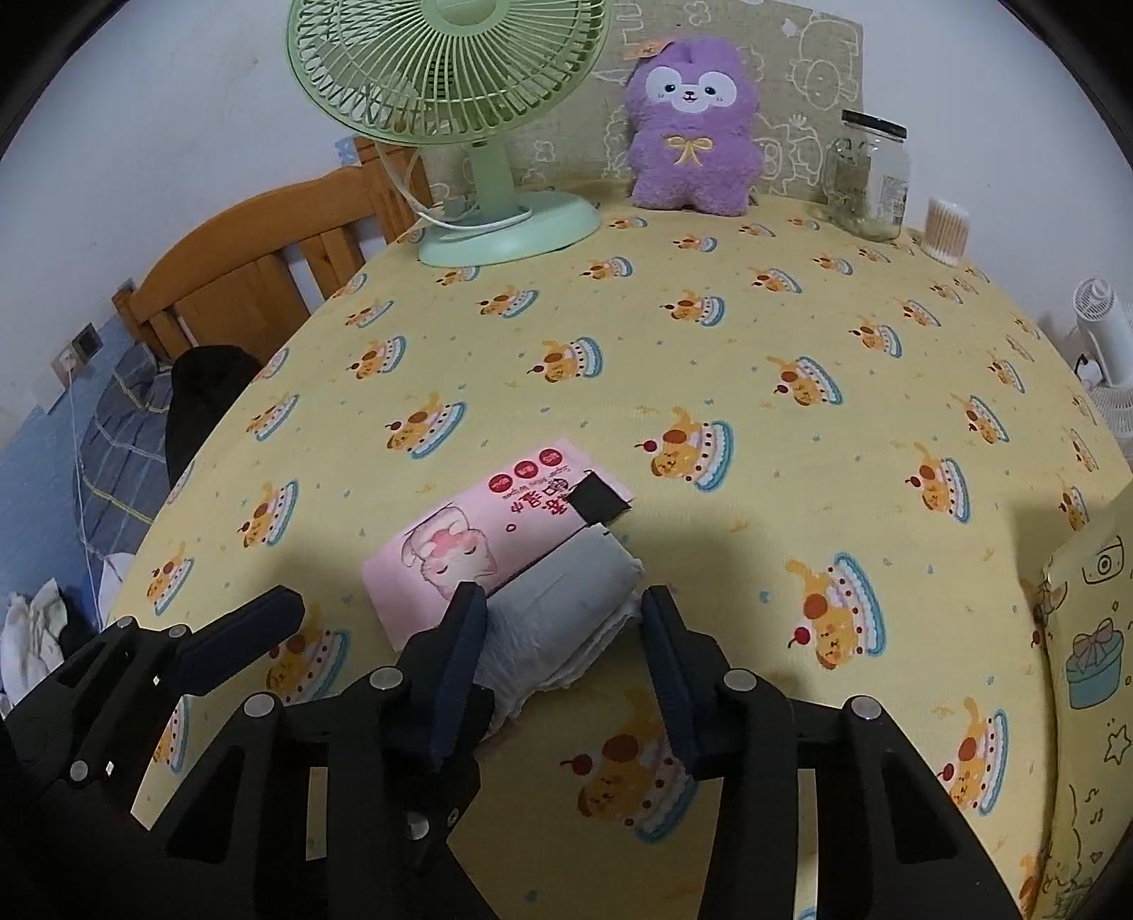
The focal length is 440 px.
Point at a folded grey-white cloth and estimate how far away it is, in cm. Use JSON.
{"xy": [567, 609], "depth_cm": 11.2}
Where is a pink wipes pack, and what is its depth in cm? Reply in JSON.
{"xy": [489, 538], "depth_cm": 14.0}
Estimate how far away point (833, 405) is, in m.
0.172
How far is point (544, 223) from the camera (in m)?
0.321
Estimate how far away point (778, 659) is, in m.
0.111
